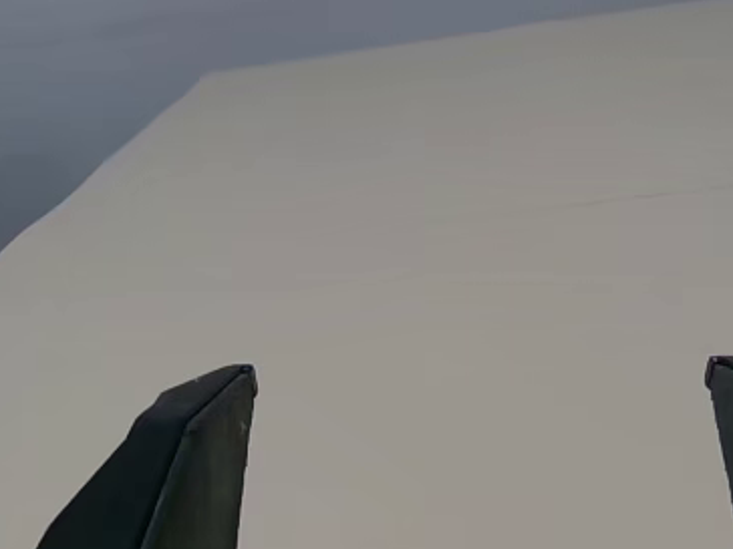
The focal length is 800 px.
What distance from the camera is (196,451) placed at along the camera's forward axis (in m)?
0.100

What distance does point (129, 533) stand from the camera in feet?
0.273

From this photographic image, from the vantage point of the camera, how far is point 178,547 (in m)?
0.090

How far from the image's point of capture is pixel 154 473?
92mm

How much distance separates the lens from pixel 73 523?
0.280ft

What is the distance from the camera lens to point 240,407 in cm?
12.0
